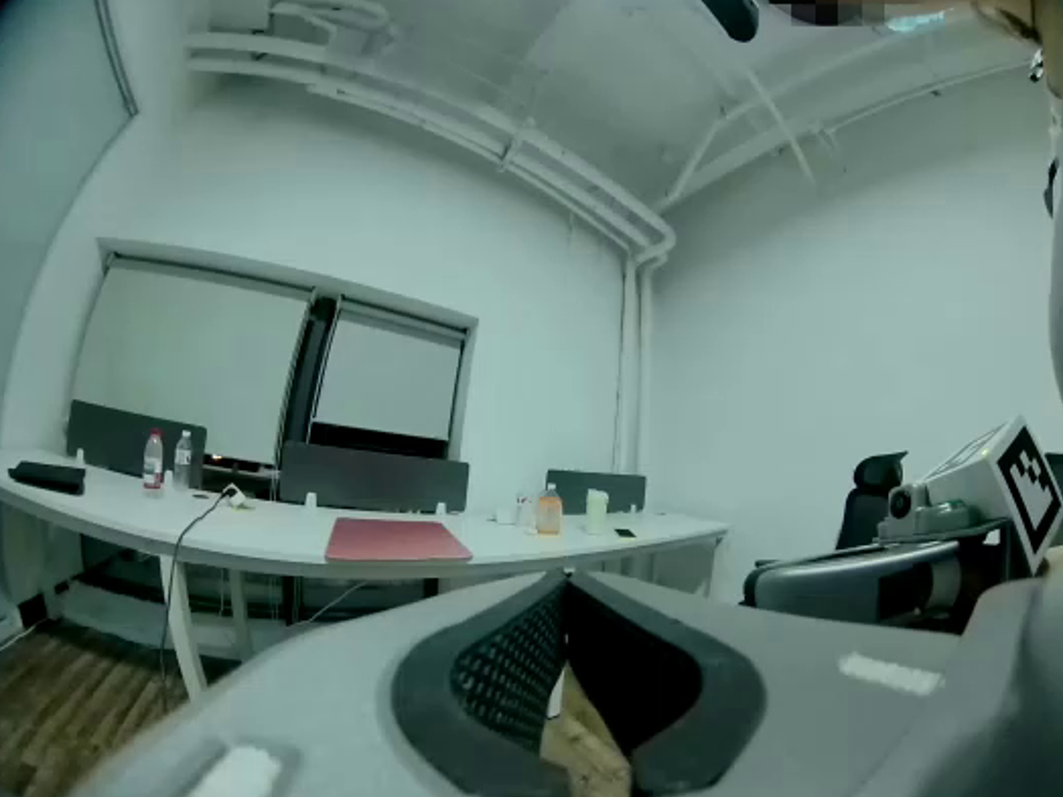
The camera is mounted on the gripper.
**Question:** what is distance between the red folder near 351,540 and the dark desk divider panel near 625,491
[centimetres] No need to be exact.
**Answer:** 154 cm

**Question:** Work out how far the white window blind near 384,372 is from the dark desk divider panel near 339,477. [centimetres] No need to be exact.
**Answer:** 60 cm

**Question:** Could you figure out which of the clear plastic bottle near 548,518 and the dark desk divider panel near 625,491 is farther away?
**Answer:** The dark desk divider panel

